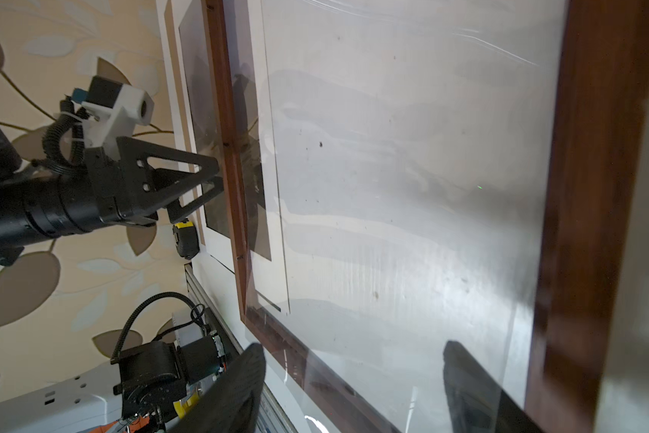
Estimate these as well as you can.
| L/R of the brown backing board at (x=612, y=23) w.r.t. gripper | right |
| TCP to the brown backing board at (x=612, y=23) along tool axis | 3.0 centimetres |
